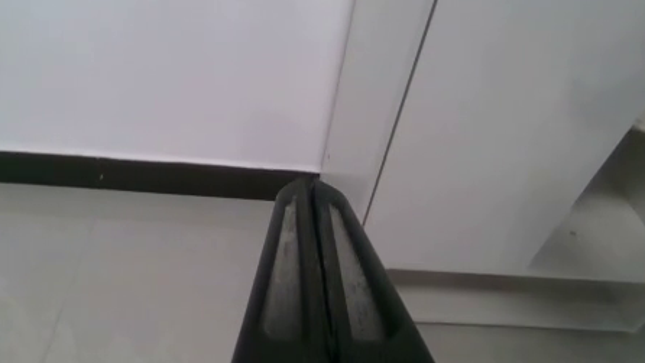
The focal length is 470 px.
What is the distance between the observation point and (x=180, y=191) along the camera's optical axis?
2.712 ft

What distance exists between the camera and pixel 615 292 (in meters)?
0.825

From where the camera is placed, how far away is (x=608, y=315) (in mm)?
813

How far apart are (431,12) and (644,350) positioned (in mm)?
708

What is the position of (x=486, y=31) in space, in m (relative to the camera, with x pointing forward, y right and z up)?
(0.430, 0.138, 0.128)

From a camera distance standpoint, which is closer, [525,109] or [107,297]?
[525,109]

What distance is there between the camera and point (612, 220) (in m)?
0.782

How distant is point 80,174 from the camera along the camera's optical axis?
77.9 cm

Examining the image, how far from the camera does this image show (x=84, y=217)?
757 millimetres

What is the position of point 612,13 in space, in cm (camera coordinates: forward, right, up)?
(43.9, 24.4, 14.2)

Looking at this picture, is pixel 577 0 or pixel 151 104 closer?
pixel 577 0

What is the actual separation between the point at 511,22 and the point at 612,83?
135 millimetres

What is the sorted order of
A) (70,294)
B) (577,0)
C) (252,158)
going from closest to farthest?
(577,0) < (70,294) < (252,158)

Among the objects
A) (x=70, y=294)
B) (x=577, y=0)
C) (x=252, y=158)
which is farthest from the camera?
(x=252, y=158)

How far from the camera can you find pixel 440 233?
0.595 m

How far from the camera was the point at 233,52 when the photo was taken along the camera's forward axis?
0.700m

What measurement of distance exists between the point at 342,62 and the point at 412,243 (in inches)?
11.53

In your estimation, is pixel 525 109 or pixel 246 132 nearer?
pixel 525 109

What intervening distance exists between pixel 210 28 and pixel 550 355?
714mm

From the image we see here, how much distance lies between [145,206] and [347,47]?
1.416 ft

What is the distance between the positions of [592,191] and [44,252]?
0.893 meters

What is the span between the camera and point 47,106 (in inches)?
27.96

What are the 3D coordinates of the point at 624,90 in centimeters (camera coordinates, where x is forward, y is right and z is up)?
(49.1, 28.7, 8.6)
